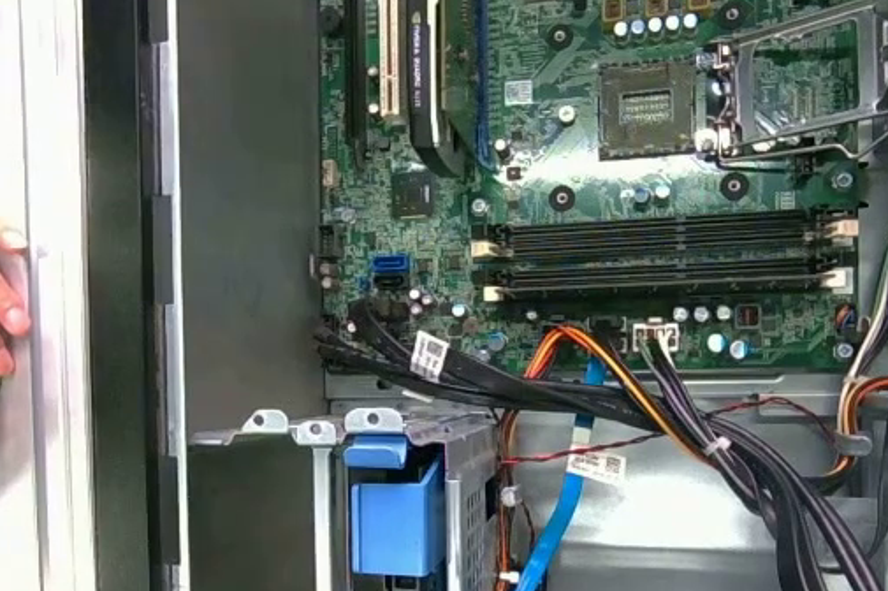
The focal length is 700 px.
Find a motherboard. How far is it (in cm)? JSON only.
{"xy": [530, 175], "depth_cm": 32.9}
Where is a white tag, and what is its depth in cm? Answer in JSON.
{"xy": [605, 468], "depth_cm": 28.2}
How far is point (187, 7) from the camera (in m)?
0.22
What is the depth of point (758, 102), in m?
0.30
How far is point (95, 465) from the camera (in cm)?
20.4
